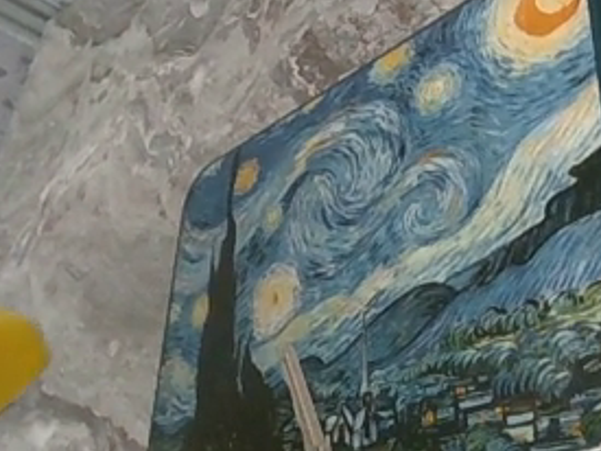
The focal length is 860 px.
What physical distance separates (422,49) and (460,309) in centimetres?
8.3

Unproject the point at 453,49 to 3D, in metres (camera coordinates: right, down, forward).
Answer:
(0.042, -0.048, 0.229)

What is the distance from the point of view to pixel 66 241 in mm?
608

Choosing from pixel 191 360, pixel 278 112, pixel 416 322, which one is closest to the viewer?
pixel 416 322

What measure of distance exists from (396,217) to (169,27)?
1.400 ft

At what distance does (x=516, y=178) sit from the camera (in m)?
0.19

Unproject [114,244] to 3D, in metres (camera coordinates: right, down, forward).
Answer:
(-0.116, 0.012, 0.543)

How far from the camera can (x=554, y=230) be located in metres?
0.18

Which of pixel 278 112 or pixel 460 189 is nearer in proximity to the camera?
pixel 460 189

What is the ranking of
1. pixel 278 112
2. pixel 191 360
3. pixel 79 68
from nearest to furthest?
pixel 191 360 → pixel 278 112 → pixel 79 68

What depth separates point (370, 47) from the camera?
403 millimetres

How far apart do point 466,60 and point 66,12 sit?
2.241 feet

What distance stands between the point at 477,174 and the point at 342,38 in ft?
0.77

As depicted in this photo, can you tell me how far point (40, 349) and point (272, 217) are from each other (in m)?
0.08

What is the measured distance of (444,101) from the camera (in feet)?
0.74

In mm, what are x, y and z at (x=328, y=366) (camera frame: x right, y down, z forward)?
(8, 37, 222)

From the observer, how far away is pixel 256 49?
49.3 centimetres

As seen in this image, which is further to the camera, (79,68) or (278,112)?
(79,68)

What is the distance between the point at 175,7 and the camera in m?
0.62

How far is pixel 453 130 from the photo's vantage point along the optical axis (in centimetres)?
21.7

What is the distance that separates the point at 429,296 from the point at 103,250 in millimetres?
383

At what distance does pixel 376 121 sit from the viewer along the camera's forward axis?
0.802ft
